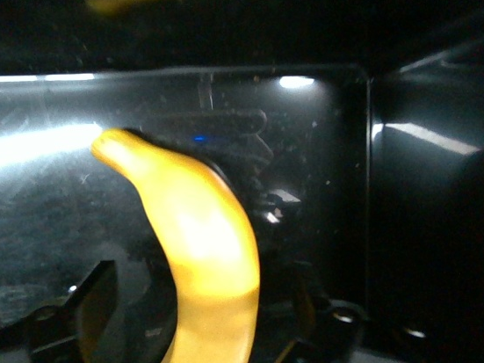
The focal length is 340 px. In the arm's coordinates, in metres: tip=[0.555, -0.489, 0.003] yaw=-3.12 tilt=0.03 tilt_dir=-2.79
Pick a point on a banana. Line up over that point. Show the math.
Banana: at (196, 248)
Where the gripper would land: (204, 284)
Offset right in the image ≈ -0.002 m
Offset up in the image ≈ 0.029 m
Image right, in the arm's axes = (cos(yaw), sin(yaw)) = (cos(-3.12), sin(-3.12)) = (-1.000, -0.022)
Image up, in the arm's axes = (-sin(yaw), cos(yaw)) = (0.022, -1.000)
Move = offset right × image right + offset up × image up = -0.002 × (-1.000, -0.022) + 0.029 × (0.022, -1.000) = (0.003, -0.029) m
New position = tip + move = (0.555, -0.489) + (0.003, -0.029) = (0.558, -0.518) m
Distance to move = √(0.003² + (-0.029)²) = 0.029 m
Lined up to begin with (within 0.02 m)? 0.029 ≥ 0.02, so no
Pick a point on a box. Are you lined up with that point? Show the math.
Box: at (11, 204)
Where the gripper would land: (204, 284)
Offset right in the image ≈ -0.094 m
Offset up in the image ≈ 0.040 m
Image right, in the arm's axes = (cos(yaw), sin(yaw)) = (cos(-3.12), sin(-3.12)) = (-1.000, -0.022)
Image up, in the arm's axes = (-sin(yaw), cos(yaw)) = (0.022, -1.000)
Move = offset right × image right + offset up × image up = -0.094 × (-1.000, -0.022) + 0.040 × (0.022, -1.000) = (0.095, -0.038) m
New position = tip + move = (0.555, -0.489) + (0.095, -0.038) = (0.650, -0.527) m
Distance to move = √(0.095² + (-0.038)²) = 0.102 m
Lined up (within 0.02 m)? 0.102 ≥ 0.02, so no
